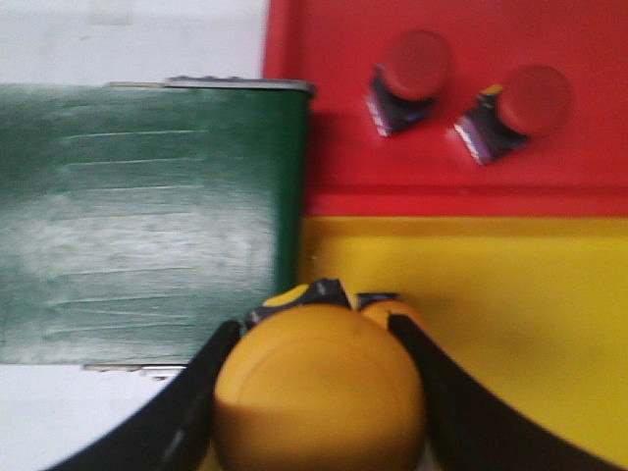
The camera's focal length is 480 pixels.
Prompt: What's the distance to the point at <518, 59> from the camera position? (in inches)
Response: approx. 13.1 in

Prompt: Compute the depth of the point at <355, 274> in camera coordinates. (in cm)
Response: approx. 32.4 cm

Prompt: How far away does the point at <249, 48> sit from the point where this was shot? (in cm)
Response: approx. 33.7 cm

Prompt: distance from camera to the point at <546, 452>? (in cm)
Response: approx. 6.2 cm

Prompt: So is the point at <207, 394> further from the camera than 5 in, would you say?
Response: no

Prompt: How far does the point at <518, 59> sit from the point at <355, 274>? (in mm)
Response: approx. 185 mm

